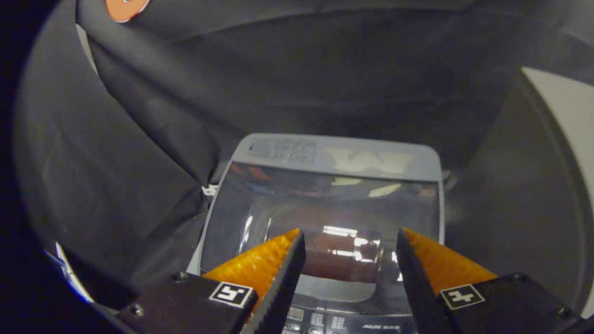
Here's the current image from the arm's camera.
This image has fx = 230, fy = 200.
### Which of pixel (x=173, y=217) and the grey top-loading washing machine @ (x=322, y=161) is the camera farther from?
My answer is pixel (x=173, y=217).

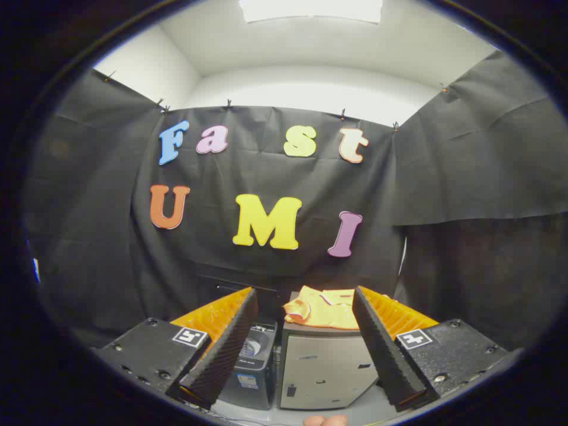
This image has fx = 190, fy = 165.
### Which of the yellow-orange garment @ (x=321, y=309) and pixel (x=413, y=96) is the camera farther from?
My answer is pixel (x=413, y=96).

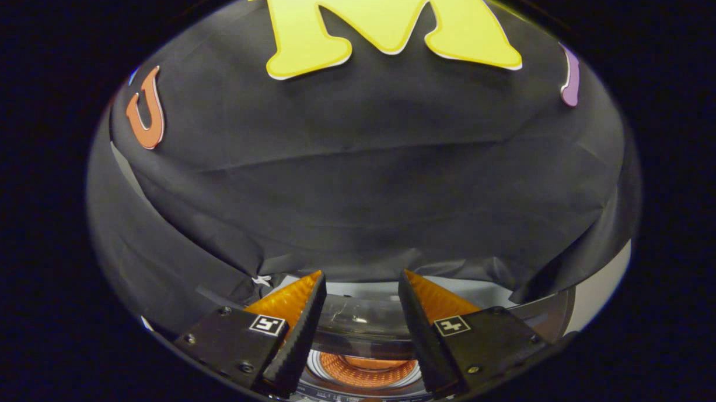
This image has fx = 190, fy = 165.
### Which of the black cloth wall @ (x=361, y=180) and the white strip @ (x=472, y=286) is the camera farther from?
My answer is the white strip.

